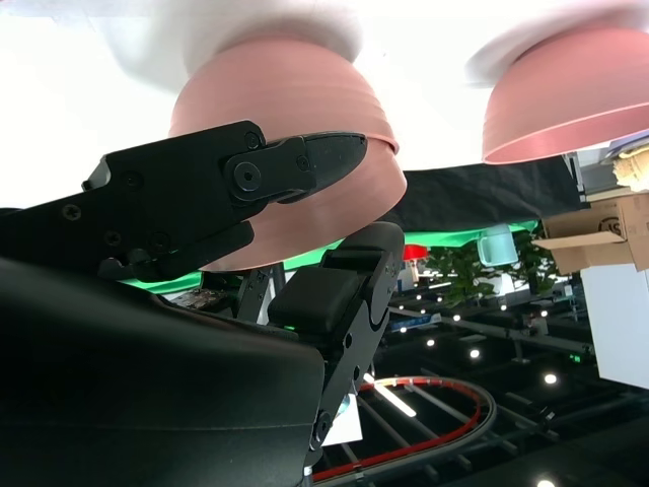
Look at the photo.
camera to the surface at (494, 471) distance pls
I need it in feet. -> 11.2
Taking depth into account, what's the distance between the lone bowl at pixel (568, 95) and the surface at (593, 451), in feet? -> 13.6
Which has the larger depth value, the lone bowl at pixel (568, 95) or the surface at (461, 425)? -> surface at (461, 425)
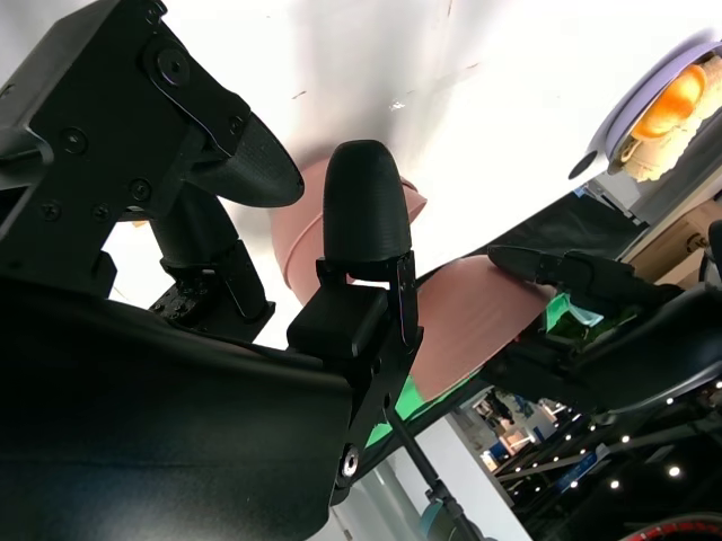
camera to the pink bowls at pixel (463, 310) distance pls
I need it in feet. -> 1.0
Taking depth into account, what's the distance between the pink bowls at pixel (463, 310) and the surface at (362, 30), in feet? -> 0.6
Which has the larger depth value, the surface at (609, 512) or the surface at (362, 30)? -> surface at (609, 512)
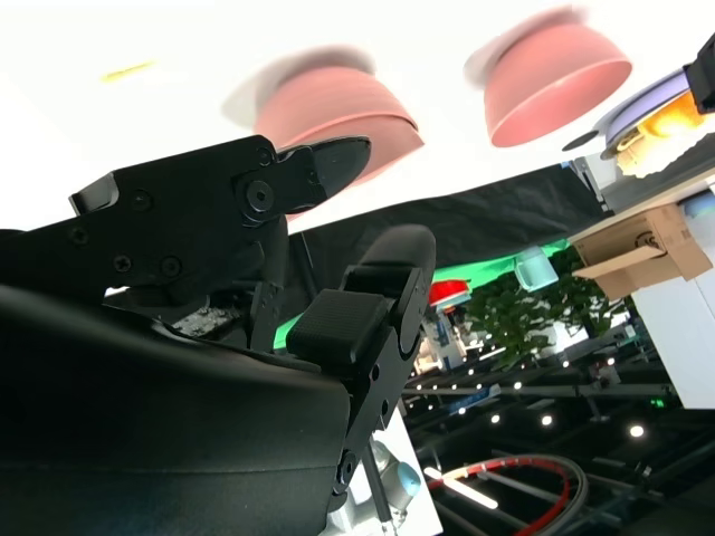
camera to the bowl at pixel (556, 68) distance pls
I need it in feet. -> 1.0
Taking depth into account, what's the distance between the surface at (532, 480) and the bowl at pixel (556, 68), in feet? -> 17.5
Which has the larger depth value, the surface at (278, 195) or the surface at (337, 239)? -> surface at (337, 239)
